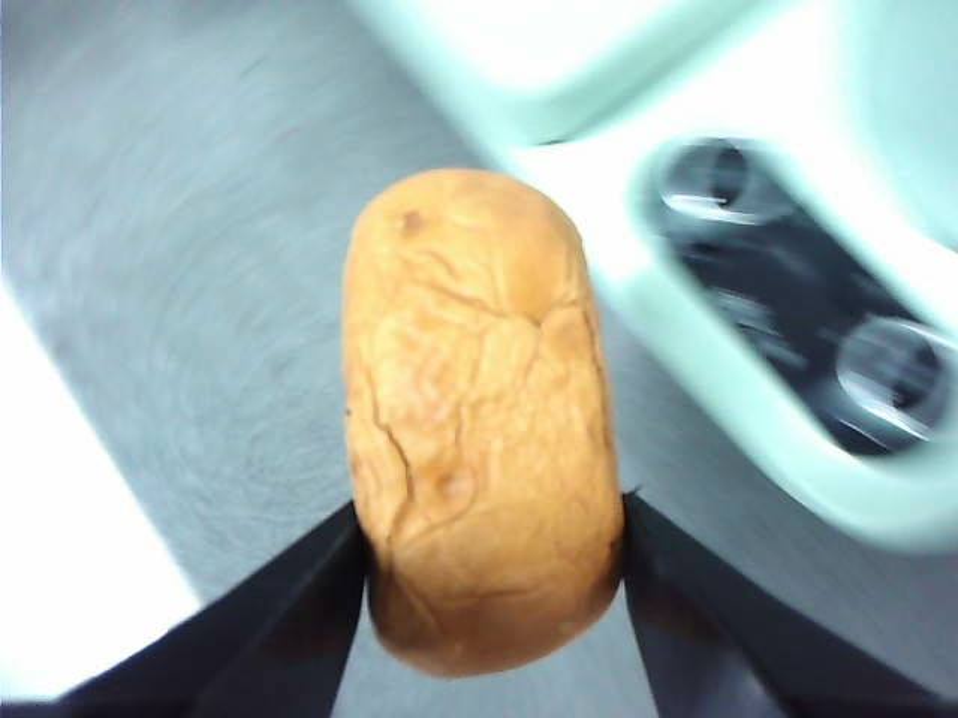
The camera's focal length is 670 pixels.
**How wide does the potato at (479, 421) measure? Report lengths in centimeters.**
My estimate is 4 centimeters.

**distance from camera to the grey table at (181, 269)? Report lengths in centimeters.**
The depth is 32 centimeters.

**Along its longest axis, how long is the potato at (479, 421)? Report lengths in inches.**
3 inches, roughly.

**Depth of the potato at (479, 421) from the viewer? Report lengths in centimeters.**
About 10 centimeters.

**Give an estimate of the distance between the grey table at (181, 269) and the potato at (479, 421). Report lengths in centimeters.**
I get 26 centimeters.

